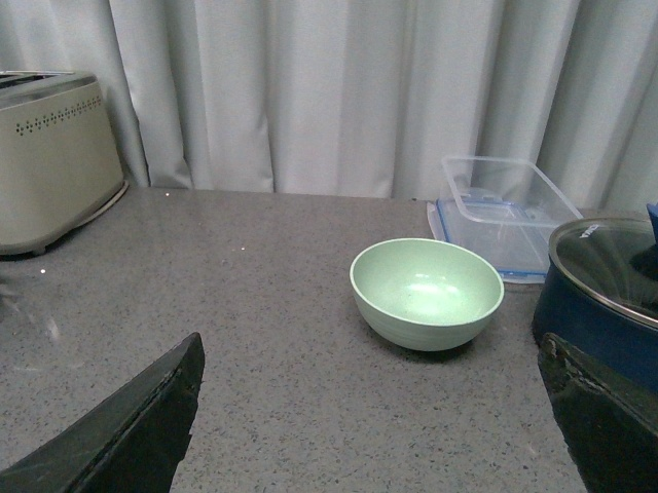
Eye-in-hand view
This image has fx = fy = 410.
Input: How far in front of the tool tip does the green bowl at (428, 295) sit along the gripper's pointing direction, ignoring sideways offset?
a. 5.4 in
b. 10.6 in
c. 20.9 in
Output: b
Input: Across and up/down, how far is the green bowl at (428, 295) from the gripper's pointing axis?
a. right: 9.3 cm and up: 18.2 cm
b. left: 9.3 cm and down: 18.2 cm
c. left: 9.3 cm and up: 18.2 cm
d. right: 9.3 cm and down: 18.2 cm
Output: d
